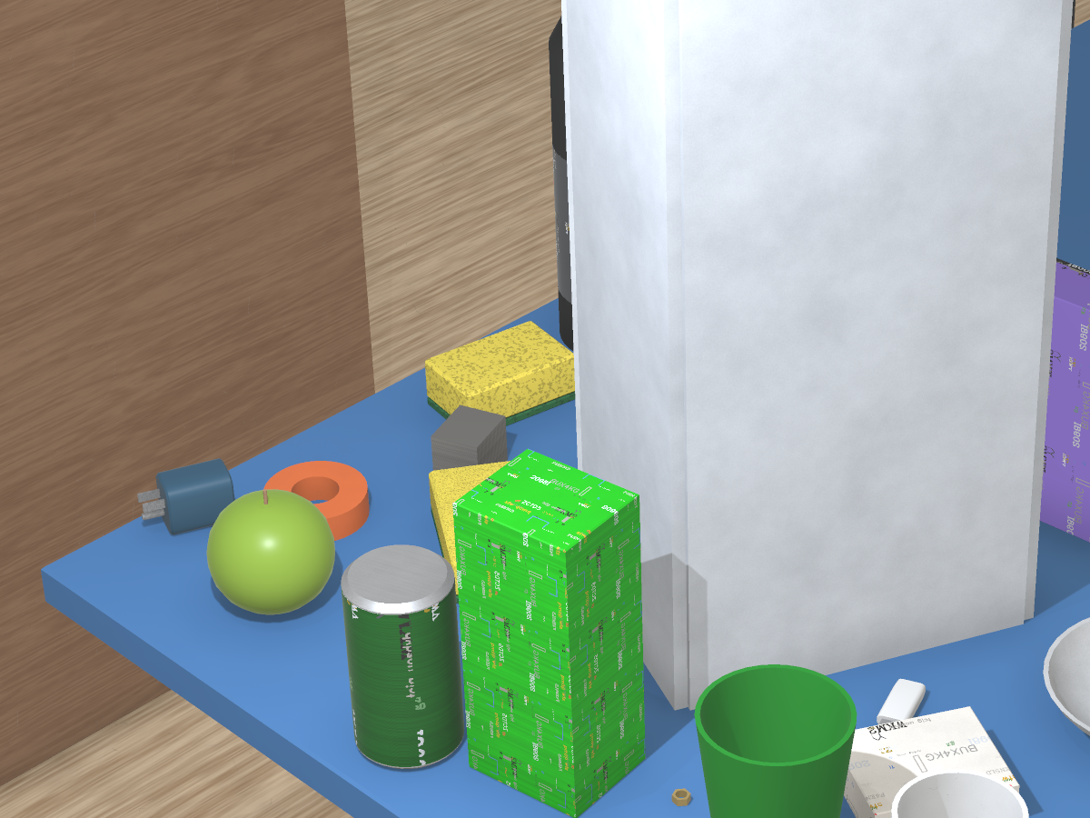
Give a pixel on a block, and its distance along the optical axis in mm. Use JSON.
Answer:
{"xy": [470, 439], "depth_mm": 2053}

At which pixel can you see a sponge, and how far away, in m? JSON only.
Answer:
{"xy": [503, 374], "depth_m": 2.116}

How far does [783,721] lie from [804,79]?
0.36m

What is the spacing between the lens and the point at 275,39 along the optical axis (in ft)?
10.20

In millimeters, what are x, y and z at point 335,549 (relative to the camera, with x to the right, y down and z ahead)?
(-137, 92, 2014)

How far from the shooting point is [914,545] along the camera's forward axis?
1.85 m

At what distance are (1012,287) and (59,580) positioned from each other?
2.136ft

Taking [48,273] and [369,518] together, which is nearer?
[369,518]

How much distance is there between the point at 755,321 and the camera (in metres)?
1.73

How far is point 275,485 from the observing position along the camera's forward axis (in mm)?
2045

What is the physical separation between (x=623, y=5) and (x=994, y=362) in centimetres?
32.2

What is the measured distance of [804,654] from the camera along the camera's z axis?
1870 millimetres

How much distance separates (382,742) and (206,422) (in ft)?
4.83

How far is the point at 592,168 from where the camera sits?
178.3 centimetres

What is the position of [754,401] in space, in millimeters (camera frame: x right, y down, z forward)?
(120, -4, 1756)

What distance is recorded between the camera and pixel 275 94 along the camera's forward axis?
3.14 metres

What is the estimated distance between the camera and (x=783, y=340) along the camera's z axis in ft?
5.71

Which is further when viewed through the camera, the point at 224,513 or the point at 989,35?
the point at 224,513

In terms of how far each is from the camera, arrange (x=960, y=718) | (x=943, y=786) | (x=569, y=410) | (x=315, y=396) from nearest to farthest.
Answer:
(x=943, y=786)
(x=960, y=718)
(x=569, y=410)
(x=315, y=396)
